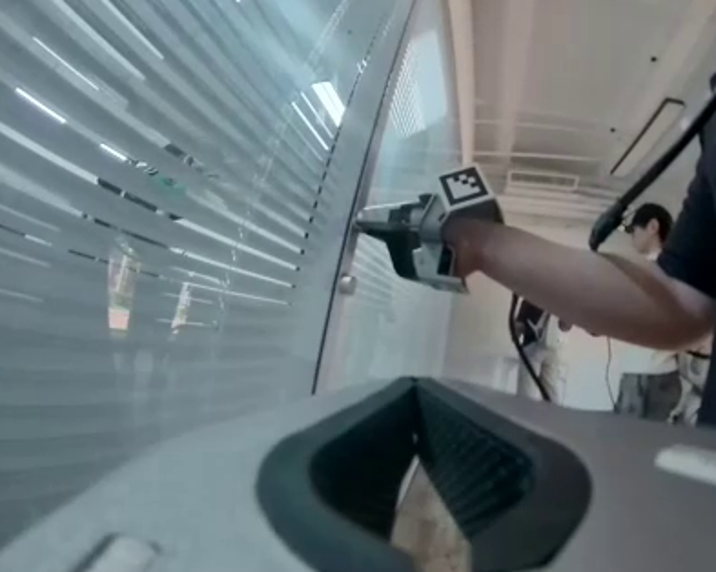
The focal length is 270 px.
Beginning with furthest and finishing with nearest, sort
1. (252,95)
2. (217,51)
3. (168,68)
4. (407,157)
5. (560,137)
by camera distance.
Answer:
(560,137)
(407,157)
(252,95)
(217,51)
(168,68)

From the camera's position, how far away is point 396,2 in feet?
1.350

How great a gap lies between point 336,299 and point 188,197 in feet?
0.793

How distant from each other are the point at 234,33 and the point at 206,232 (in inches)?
7.09

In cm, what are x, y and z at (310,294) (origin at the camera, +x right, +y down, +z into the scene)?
(-6.3, 1.1, 36.9)

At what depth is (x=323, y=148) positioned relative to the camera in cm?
33.7

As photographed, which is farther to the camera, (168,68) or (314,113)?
(314,113)

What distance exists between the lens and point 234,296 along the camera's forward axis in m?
0.261

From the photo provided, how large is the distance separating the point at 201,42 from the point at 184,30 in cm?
1.8

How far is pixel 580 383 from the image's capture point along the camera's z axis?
2804 millimetres

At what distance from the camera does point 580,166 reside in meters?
2.868

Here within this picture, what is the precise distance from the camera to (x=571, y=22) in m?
1.252

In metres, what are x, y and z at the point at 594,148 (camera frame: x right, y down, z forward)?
(3.030, -1.700, 2.466)

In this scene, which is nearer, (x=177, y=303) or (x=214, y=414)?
(x=177, y=303)

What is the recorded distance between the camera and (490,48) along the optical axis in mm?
1851

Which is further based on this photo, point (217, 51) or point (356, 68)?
point (356, 68)

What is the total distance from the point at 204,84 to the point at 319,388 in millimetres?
383

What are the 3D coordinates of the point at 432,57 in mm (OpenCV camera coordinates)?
(254, -835, 771)

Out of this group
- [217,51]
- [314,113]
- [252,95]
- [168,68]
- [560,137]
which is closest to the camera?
[168,68]

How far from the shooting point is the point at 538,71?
187.1 centimetres

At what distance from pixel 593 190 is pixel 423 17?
3680 millimetres

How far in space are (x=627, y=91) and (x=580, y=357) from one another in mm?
3225

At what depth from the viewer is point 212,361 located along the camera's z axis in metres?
0.246
